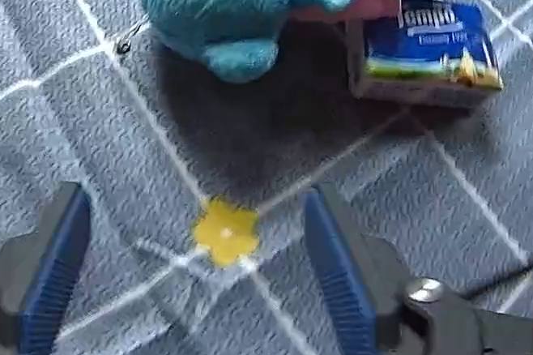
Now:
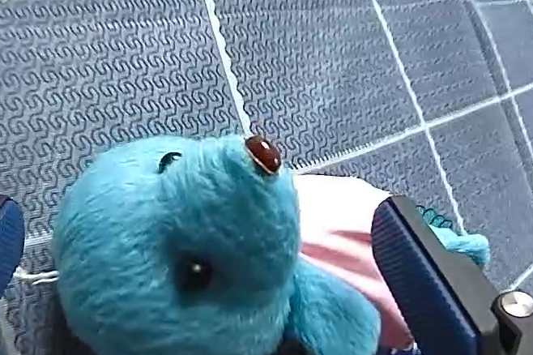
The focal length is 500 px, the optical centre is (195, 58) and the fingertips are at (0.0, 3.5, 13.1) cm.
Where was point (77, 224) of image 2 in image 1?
out of view
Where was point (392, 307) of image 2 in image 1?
out of view
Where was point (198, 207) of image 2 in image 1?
out of view
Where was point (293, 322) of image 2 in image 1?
out of view
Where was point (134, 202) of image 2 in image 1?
out of view
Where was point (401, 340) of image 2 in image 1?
[391, 2]
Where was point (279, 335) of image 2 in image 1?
out of view
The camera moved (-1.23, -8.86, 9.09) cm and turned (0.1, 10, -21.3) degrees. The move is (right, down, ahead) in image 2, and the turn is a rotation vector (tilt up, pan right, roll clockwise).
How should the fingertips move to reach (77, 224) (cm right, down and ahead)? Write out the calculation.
Match in image 1: out of view, so can't triangulate
Depth ≈ 11.5 cm
Right of the camera ≈ -2.9 cm
Down from the camera ≈ 4.0 cm
From the fingertips = (right, down, depth) − fingertips = (-2.9, 4.0, 11.5) − (0.0, 3.5, 13.1) = (-2.9, 0.5, -1.6) cm
Between the fingers? maybe
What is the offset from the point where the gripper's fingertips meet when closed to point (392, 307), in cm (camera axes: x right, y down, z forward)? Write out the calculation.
Match in image 1: out of view, so can't triangulate
Depth ≈ 12.6 cm
Right of the camera ≈ 5.8 cm
Down from the camera ≈ 7.3 cm
From the fingertips = (right, down, depth) − fingertips = (5.8, 7.3, 12.6) − (0.0, 3.5, 13.1) = (5.8, 3.8, -0.5) cm
Between the fingers? no
